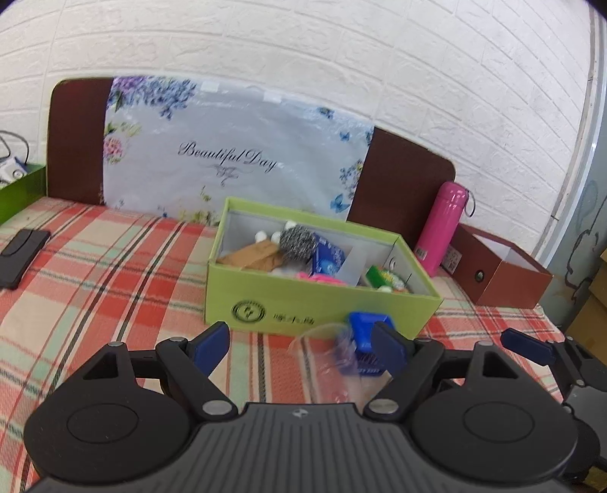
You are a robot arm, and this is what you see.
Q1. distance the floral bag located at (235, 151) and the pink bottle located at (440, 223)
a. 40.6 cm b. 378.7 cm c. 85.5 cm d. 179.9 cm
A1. a

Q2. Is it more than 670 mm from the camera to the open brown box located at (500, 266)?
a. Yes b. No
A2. b

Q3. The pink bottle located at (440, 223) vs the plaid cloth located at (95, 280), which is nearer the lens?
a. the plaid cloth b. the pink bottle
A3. a

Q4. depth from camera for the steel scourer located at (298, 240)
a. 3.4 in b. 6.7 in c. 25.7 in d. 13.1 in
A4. d

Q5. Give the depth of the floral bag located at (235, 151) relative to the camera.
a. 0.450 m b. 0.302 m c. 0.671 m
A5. a

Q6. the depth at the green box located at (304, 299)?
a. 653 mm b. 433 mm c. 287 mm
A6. c

